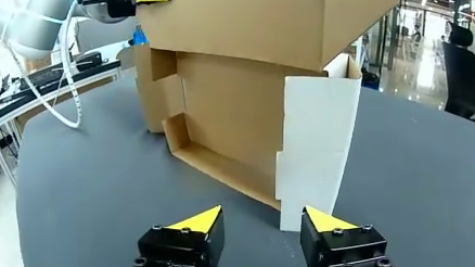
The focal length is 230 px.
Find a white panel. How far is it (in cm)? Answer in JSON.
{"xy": [317, 140], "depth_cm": 13.0}
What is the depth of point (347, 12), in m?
0.09
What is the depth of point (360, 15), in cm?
8.6
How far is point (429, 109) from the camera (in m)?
0.43
